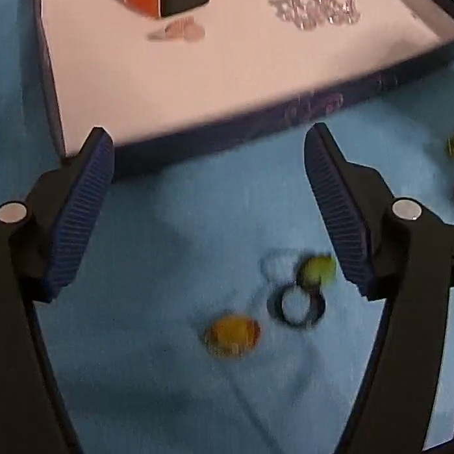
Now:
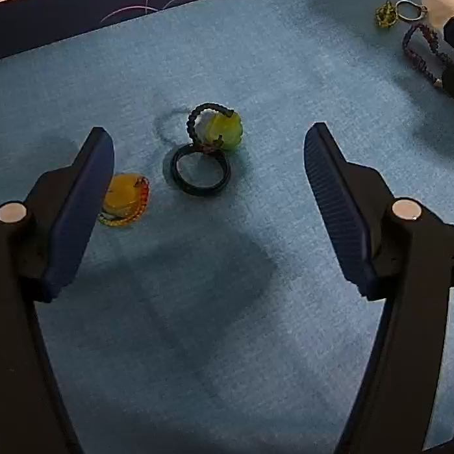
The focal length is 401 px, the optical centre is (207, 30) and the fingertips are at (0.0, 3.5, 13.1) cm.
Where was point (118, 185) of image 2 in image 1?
[231, 326]
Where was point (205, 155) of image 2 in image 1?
[305, 293]
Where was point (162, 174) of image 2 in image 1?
[266, 311]
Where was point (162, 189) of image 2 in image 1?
[266, 324]
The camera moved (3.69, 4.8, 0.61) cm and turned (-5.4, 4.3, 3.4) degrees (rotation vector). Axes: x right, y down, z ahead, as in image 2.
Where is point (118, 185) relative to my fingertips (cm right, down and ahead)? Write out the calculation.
Same point in image 1: (231, 326)
Lens distortion: too large to triangulate
Depth by eye ≈ 12.7 cm
Right of the camera ≈ -3.0 cm
Down from the camera ≈ 5.3 cm
From the fingertips = (right, down, depth) - fingertips = (-3.0, 5.3, 12.7) - (0.0, 3.5, 13.1) = (-3.0, 1.8, -0.4) cm
Is that point where the fingertips would close? maybe
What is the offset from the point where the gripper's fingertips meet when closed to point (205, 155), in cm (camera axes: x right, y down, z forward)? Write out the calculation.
Same point in image 1: (305, 293)
Lens distortion: too large to triangulate
Depth by eye ≈ 14.7 cm
Right of the camera = (x - centre x) · depth / focal length = (205 - 207) · 14.7 / 401 = -0.1 cm
Down from the camera = (y - centre y) · depth / focal length = (155 - 30) · 14.7 / 401 = 4.6 cm
From the fingertips = (right, down, depth) - fingertips = (-0.1, 4.6, 14.7) - (0.0, 3.5, 13.1) = (-0.1, 1.1, 1.6) cm
Is that point where the fingertips would close? maybe
